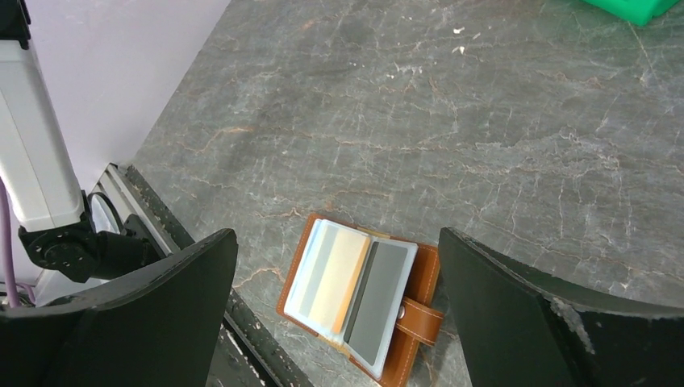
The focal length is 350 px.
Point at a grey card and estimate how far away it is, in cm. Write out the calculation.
Position in the image: (371, 310)
Edges: (361, 356), (394, 245)
Size in the image = sqrt((394 - 361)^2 + (356 - 245)^2) = 116 px
Physical size: about 8.5 cm
Depth = focal length * physical size / size in the image = 350 * 8.5 / 116 = 25.6 cm
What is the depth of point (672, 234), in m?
0.20
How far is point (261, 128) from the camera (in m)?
0.46
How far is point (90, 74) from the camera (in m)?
0.62
